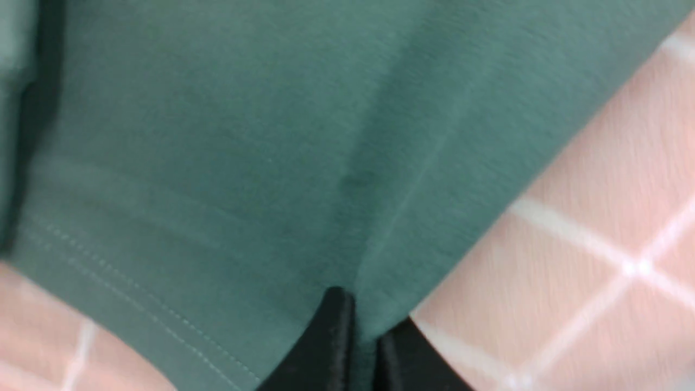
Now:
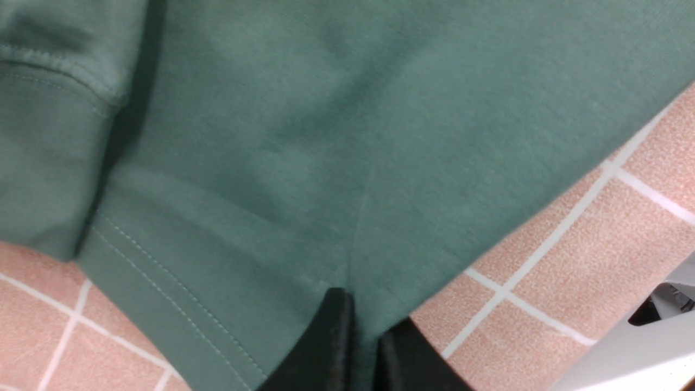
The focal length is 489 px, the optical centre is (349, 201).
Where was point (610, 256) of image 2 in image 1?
[639, 359]
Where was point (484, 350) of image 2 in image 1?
out of view
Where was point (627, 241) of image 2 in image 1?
[657, 344]
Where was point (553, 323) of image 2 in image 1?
out of view
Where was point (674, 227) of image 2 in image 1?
out of view
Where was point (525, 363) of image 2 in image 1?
out of view
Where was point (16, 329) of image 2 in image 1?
out of view
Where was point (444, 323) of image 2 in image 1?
out of view
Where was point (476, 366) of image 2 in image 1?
out of view
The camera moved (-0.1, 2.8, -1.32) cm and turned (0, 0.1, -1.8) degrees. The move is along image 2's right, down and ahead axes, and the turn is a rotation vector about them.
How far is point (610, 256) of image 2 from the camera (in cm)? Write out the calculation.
Match in image 1: (639, 359)
Lens distortion: small
Without the rotation = (639, 359) rotated by (0, -0.1, 1.8) degrees = (633, 368)
Shift in y = 368 - 256 = 112 px
Pixels from centre = 368 - 201 = 167 px
Depth = (focal length · move down - pixels from centre · move ahead) / shift = (489 · 2.8 - 167 · (-1.32)) / 112 = (1369.2 - (-220.44)) / 112 = 1589.64 / 112 = 14.2 cm
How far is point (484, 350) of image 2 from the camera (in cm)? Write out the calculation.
Match in image 1: out of view, so can't triangulate
Depth ≈ 16.0 cm
